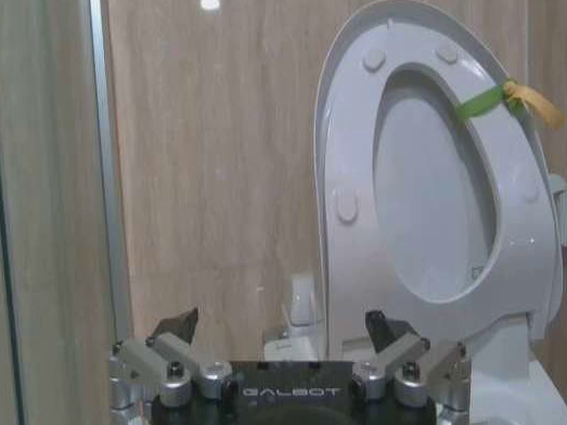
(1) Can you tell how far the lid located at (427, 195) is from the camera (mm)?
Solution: 657mm.
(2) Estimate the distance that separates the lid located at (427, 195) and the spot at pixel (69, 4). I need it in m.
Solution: 0.775m.
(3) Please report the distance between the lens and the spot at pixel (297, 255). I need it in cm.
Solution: 90.6cm.
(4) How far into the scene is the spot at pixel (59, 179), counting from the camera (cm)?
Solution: 62.0cm.
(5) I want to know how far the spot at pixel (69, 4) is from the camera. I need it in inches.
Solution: 28.1in.
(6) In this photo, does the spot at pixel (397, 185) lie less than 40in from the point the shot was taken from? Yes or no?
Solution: Yes.
